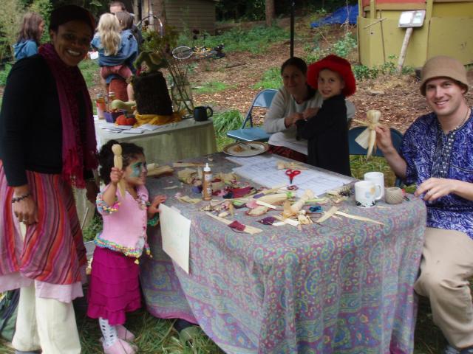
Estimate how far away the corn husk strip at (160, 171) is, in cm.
256.1
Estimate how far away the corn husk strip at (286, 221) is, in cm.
182.5
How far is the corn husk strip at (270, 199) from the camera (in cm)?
206.6
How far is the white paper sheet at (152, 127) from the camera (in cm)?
357.6
